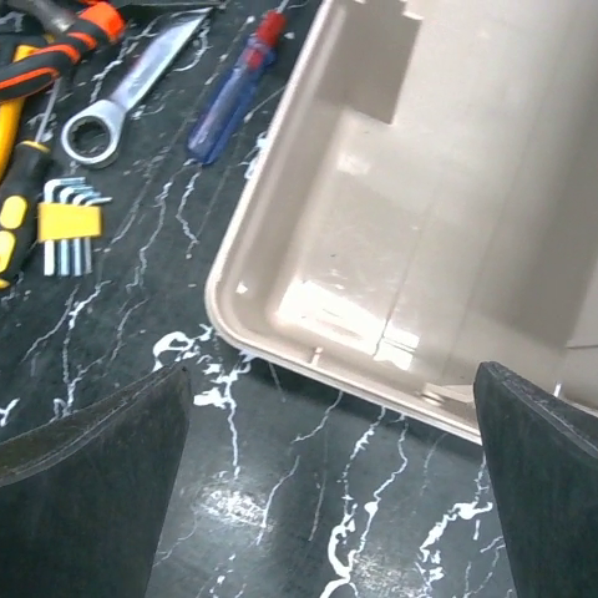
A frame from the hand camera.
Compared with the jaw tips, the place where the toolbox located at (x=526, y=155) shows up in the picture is higher.
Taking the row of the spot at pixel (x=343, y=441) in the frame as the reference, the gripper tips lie above it.
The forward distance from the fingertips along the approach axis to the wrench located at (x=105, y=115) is 208 millimeters.
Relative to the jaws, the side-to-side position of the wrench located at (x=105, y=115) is 132 millimeters to the left.
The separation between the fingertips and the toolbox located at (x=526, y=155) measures 252 millimeters.
